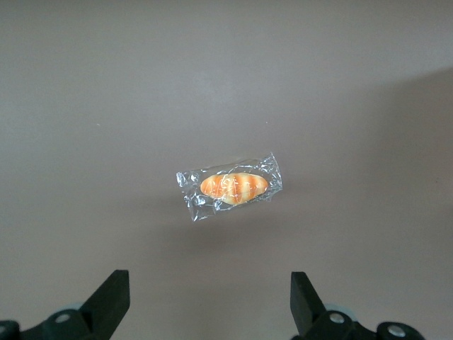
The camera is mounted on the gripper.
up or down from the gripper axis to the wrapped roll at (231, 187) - Down
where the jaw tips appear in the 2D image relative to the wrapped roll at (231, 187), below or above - Below
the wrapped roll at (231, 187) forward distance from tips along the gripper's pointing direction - 36.1 cm
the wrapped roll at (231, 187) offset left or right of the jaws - Right: 2.1 cm
